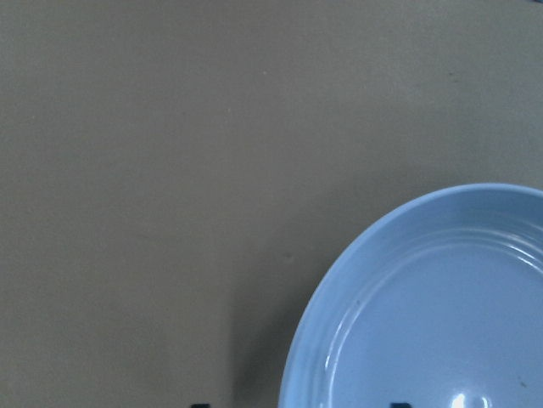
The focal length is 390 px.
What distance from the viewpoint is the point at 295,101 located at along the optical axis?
0.20 m

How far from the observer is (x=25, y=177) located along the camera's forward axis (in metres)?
0.17

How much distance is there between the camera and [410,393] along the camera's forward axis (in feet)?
0.57

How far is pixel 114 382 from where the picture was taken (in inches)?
6.40

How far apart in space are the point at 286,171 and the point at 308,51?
64 millimetres

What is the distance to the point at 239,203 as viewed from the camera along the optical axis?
0.598 ft

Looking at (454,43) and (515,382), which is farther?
(454,43)

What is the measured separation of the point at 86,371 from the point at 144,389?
2.5 cm

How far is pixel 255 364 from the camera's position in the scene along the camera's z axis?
173 millimetres

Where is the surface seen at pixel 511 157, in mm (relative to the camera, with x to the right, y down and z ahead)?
(128, -26, 210)

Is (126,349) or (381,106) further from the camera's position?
(381,106)

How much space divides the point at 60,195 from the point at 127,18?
89mm

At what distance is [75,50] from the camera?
0.18 m

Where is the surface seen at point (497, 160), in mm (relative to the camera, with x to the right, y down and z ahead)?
(120, -24, 209)

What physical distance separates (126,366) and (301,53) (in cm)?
16.6

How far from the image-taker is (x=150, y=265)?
6.76 inches

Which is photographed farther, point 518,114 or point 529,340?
point 518,114

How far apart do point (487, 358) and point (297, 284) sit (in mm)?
94

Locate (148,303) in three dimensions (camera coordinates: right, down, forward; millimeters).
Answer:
(-53, 41, 169)

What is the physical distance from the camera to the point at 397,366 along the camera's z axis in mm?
174

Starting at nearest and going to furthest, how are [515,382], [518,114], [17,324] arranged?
[17,324], [515,382], [518,114]

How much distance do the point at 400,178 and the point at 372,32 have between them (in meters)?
0.08

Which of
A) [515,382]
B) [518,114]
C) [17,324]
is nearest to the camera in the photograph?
[17,324]
